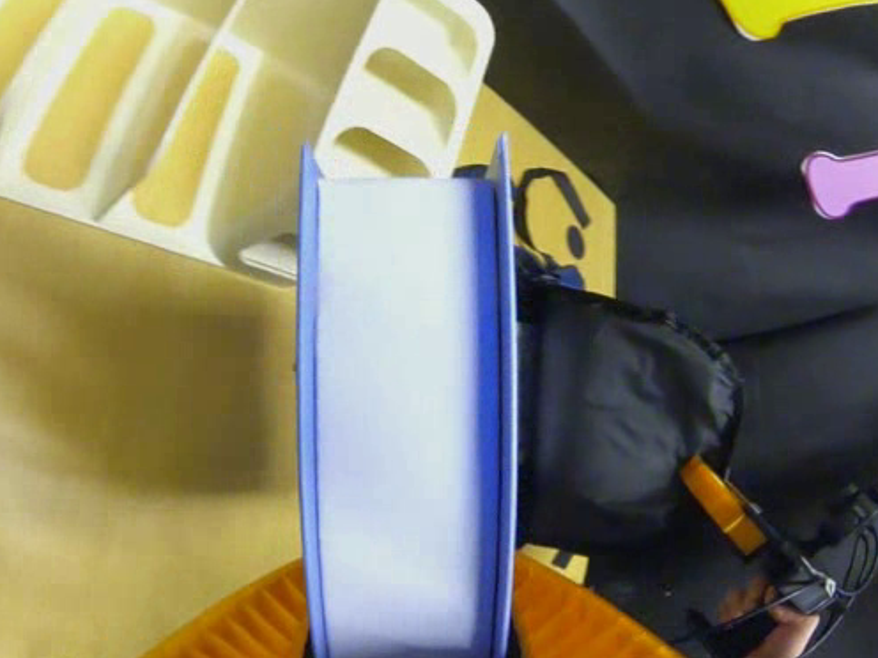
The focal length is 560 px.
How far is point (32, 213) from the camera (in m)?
0.291
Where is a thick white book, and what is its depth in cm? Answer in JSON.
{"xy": [408, 237], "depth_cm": 11.3}
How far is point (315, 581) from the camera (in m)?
0.101
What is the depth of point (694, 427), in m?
0.435
